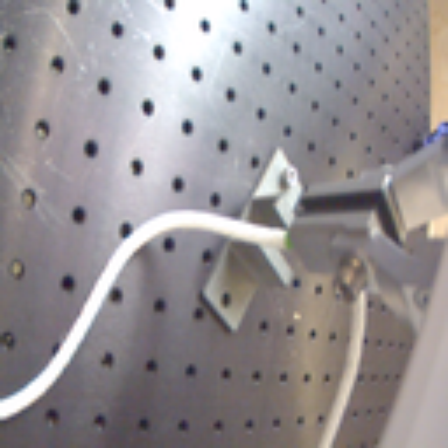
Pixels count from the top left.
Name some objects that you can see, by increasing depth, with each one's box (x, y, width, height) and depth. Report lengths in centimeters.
1. white cable: [0, 210, 287, 210]; 17.4 cm
2. silver metal bracket: [203, 147, 98, 185]; 21.2 cm

